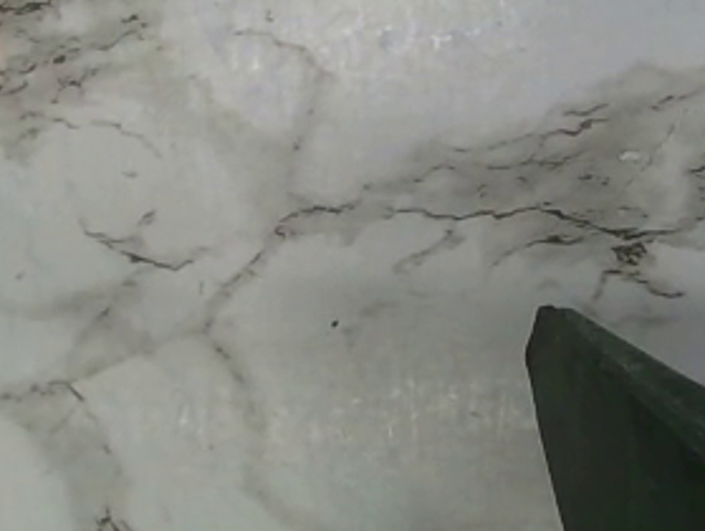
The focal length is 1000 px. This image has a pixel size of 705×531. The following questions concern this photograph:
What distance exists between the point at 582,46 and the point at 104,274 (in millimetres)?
118

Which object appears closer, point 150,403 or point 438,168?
point 438,168

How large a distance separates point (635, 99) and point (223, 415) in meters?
0.11

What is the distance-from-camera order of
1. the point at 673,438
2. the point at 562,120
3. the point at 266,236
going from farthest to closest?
the point at 266,236
the point at 562,120
the point at 673,438

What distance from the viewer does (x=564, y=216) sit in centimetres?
19.2

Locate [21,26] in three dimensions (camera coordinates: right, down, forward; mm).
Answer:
(-78, -56, 227)

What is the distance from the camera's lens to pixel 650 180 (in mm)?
186

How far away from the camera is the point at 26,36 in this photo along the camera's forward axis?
22.7 centimetres

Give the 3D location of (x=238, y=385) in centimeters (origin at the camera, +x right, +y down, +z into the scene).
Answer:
(-2.6, 2.7, 22.2)

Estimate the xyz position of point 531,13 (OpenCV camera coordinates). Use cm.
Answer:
(3.4, -4.8, 18.8)

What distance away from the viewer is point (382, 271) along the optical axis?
0.678 ft

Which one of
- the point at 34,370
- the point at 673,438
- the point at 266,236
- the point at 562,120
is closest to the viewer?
the point at 673,438

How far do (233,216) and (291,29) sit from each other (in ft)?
0.14

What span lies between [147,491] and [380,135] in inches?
4.02

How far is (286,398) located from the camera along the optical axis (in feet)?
0.72

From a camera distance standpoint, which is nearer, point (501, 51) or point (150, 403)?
point (501, 51)

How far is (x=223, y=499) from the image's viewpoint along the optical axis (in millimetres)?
228

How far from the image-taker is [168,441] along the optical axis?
231mm

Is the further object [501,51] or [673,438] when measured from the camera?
[501,51]

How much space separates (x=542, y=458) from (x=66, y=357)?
0.11 meters

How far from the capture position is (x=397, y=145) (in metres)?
0.20

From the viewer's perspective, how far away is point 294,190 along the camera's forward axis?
210mm

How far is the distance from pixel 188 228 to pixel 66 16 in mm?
57
